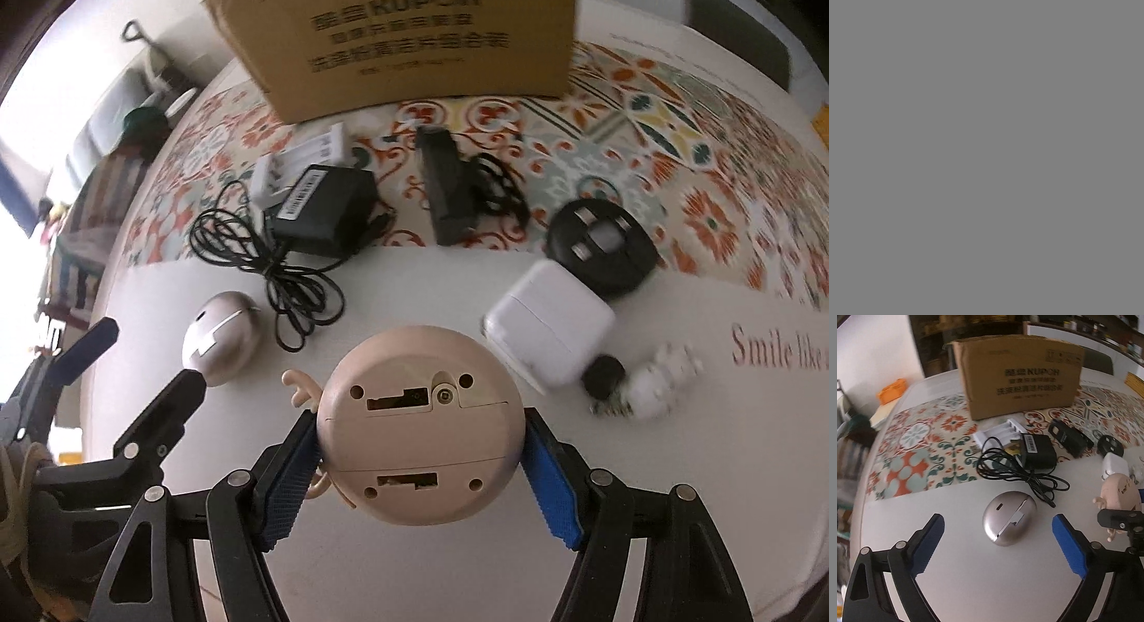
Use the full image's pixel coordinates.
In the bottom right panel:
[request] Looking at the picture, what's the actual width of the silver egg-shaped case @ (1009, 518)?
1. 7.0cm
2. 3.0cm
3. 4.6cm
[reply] 3
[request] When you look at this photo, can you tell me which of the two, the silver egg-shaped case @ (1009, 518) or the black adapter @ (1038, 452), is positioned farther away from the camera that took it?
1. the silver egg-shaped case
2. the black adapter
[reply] 2
